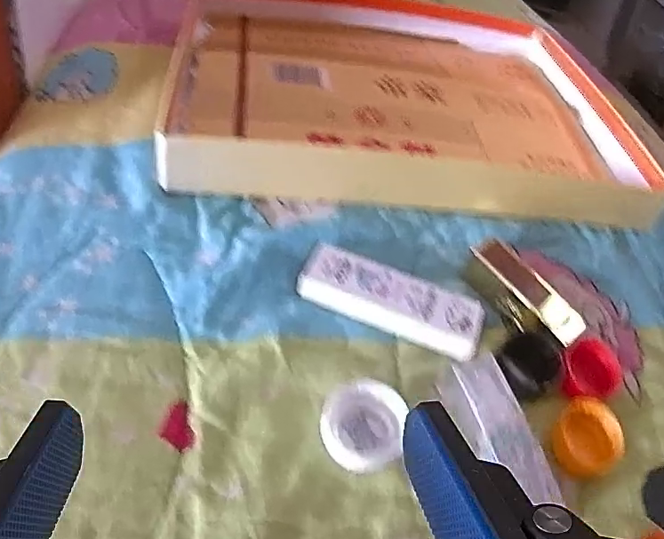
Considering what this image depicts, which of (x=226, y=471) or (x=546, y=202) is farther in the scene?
(x=546, y=202)

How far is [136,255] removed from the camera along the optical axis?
226 mm

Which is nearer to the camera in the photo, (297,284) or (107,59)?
(297,284)

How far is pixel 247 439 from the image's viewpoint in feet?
0.60

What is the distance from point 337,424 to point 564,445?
89 millimetres

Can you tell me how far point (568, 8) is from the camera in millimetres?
2274

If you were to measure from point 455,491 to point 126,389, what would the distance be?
0.13 meters

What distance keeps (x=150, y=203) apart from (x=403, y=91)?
0.624 feet

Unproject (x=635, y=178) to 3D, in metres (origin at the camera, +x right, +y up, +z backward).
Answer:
(0.206, 0.059, -0.326)

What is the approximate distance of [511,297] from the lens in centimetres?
23.2

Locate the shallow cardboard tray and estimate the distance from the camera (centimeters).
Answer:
(400, 185), 26.5 centimeters

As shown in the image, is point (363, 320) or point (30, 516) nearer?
point (30, 516)

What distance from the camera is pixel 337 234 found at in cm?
25.2

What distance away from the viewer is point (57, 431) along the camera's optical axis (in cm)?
9.2

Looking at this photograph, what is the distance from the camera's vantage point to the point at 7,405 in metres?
0.17

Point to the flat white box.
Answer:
(388, 300)

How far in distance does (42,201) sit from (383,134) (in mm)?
193

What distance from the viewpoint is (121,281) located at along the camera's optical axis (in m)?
0.22

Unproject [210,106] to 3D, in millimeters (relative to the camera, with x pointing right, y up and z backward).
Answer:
(-69, 95, -303)
